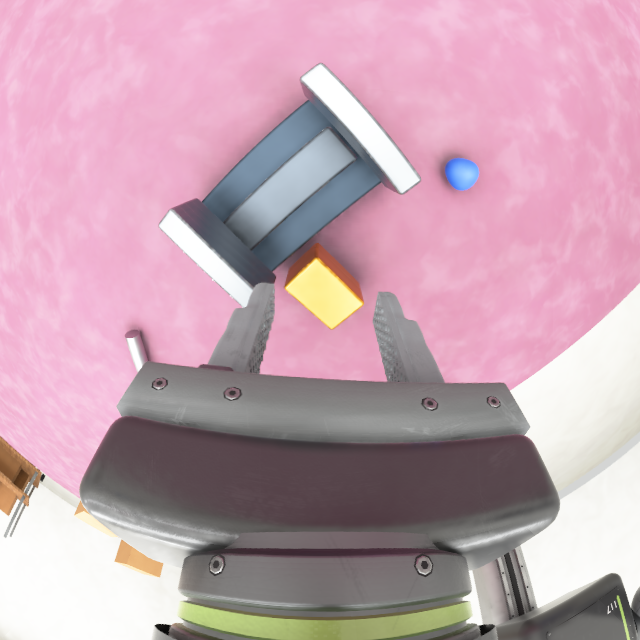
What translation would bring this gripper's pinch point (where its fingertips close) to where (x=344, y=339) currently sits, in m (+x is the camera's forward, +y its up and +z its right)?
(0.160, -0.031, 0.024)

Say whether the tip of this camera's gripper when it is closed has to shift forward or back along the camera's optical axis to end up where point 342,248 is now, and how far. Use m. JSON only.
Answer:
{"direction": "forward", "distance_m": 0.107}

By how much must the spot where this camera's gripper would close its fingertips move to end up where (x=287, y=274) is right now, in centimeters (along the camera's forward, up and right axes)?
(10.2, 3.2, -3.2)

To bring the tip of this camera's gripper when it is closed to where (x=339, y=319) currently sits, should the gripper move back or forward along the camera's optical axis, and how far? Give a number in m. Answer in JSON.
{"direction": "forward", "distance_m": 0.094}

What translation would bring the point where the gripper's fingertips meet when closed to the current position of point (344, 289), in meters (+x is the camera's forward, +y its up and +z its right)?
(0.079, 0.016, 0.017)

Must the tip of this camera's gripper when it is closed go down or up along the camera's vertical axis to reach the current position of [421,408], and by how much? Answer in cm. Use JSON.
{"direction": "down", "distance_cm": 3.2}

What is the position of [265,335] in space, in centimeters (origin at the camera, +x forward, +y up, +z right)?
(13.9, -0.7, -2.6)

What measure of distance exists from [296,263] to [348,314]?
2.63 inches

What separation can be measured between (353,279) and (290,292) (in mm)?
65

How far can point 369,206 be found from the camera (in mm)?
249

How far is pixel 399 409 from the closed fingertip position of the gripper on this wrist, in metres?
0.100

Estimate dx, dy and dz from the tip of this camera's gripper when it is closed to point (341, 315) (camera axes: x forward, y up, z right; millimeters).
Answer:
(92, -6, 16)

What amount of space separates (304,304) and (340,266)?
5.1 centimetres

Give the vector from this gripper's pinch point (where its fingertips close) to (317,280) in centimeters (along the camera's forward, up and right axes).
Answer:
(7.5, 2.3, -0.5)

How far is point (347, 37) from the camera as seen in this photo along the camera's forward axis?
16.7 cm

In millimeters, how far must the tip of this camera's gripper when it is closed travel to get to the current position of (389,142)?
101

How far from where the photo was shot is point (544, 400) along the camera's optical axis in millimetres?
1637

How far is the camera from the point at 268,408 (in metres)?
0.067

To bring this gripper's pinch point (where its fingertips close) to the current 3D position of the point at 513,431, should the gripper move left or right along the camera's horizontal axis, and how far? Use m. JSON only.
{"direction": "right", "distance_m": 0.049}

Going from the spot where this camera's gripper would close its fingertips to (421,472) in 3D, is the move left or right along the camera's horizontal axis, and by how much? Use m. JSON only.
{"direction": "right", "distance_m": 0.018}
